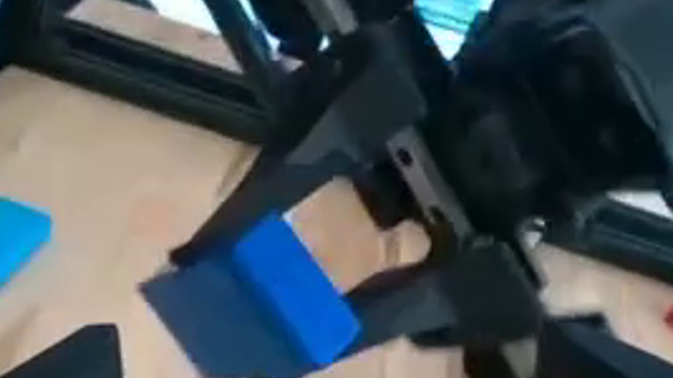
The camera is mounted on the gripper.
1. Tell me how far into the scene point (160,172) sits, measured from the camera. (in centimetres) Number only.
54.9
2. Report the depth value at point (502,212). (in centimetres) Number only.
24.9
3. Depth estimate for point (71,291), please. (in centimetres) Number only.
42.8
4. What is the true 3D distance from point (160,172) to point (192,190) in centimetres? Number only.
2.7
